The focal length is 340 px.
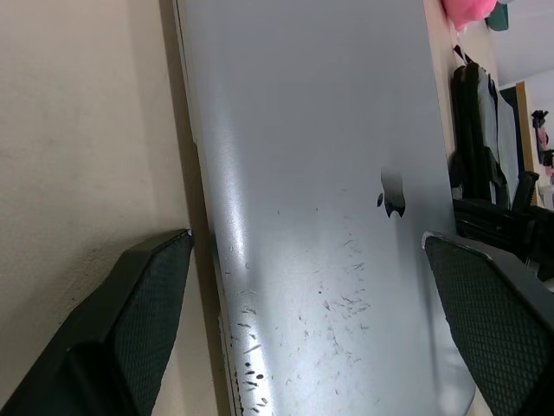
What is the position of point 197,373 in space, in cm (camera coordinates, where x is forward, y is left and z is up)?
(9.5, 2.1, -4.7)

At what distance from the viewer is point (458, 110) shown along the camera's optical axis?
36.0cm

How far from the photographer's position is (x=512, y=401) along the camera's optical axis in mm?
64

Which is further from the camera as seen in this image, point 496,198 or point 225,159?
point 496,198

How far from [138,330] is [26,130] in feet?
0.17

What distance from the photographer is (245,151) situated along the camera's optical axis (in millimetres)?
99

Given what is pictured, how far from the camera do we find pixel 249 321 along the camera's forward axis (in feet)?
0.31

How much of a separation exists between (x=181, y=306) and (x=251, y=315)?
0.76 inches

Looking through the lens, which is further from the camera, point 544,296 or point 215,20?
point 215,20

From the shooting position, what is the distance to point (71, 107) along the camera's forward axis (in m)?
0.08

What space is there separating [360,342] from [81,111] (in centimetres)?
11.7

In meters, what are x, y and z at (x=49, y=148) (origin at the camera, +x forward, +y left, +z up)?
(0.079, 0.052, 0.013)

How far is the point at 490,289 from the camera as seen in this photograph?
0.07m

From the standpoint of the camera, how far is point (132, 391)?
6.2 centimetres

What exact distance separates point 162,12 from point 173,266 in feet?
0.24

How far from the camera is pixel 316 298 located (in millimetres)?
113

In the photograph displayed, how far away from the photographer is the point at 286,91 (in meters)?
0.11

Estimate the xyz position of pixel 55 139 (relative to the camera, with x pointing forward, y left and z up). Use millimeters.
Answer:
(80, 51, 15)

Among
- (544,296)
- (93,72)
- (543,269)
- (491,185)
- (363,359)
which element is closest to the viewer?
(544,296)

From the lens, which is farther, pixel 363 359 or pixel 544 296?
pixel 363 359

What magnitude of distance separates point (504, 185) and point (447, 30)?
0.20 m

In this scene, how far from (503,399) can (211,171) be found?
8.4 cm

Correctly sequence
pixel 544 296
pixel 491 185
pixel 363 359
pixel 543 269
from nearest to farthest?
pixel 544 296
pixel 363 359
pixel 543 269
pixel 491 185
